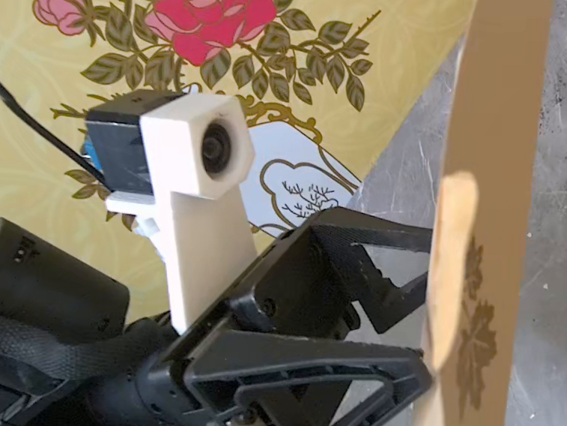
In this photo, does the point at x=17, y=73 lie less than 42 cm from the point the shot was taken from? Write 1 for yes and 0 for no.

0

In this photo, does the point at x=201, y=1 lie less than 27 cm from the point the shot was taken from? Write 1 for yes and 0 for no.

0

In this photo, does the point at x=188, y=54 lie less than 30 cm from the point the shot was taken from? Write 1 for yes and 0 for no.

0

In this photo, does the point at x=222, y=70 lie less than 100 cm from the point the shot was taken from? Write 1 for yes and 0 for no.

1

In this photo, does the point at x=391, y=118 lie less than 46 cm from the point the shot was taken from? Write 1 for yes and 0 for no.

0

